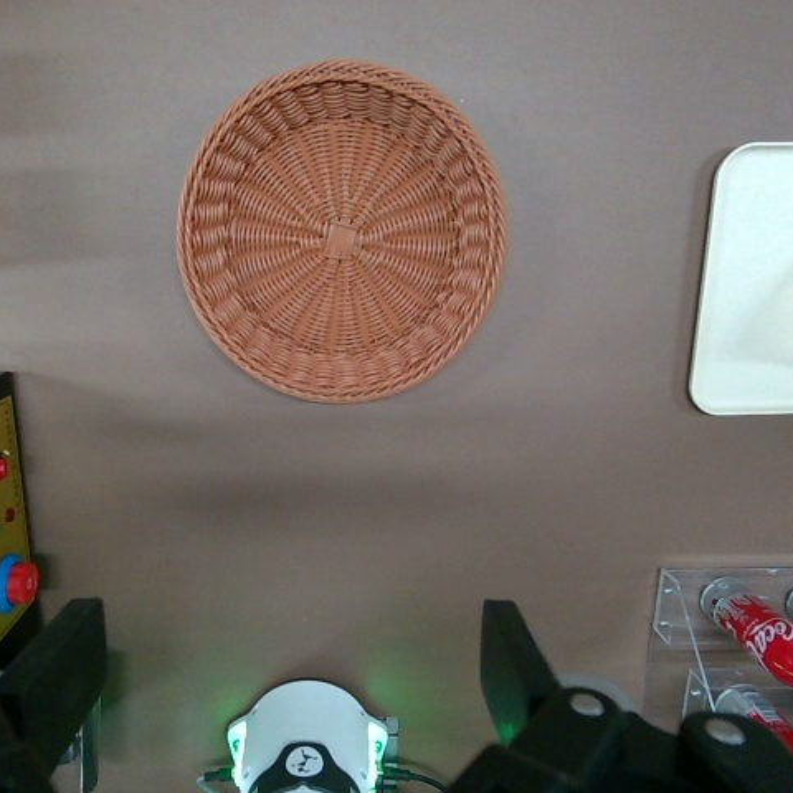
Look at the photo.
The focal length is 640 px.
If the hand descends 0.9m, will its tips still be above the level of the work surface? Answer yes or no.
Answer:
No
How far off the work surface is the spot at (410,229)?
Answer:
About 0.016m
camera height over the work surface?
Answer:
About 0.643m
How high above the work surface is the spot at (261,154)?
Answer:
About 0.017m
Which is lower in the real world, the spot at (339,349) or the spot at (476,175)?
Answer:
The spot at (339,349)
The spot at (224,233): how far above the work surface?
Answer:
About 0.019m
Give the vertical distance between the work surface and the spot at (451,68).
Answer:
About 0.000m
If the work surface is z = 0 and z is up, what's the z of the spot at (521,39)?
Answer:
About 0.000m
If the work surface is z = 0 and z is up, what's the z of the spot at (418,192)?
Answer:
About 0.016m
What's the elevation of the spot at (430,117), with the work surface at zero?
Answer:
About 0.046m
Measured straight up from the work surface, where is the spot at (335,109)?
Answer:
About 0.026m
